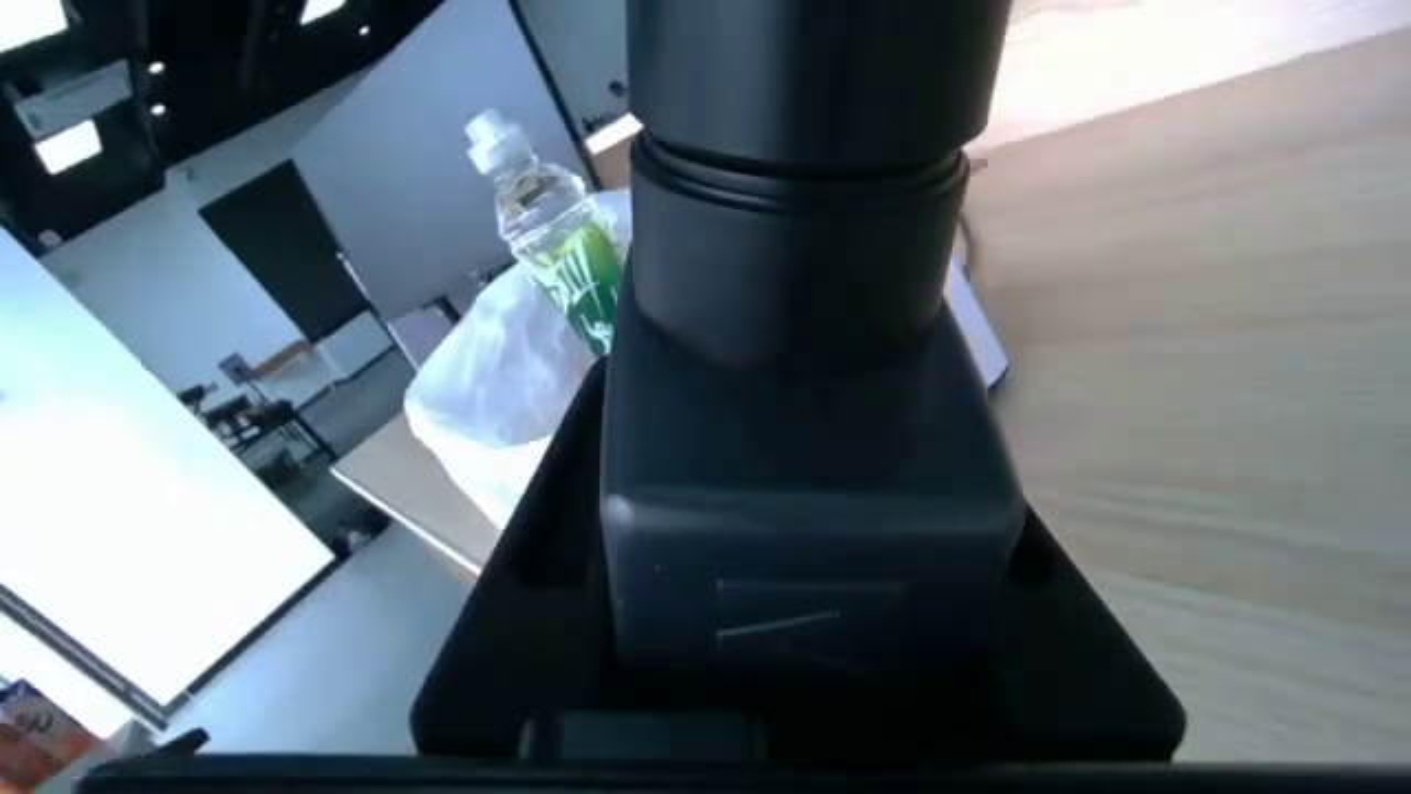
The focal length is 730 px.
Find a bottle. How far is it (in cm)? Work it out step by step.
Position in the image: (556, 234)
Opposite edges: (512, 249), (593, 208)
Apparent size = √((593 − 512)² + (249 − 208)²) = 91 px
Real size ≈ 6.4 cm
Depth = focal length × real size / apparent size = 730 × 6.4 / 91 = 51.3 cm
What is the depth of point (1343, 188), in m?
0.326
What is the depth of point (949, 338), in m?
0.080
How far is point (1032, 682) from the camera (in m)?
0.071
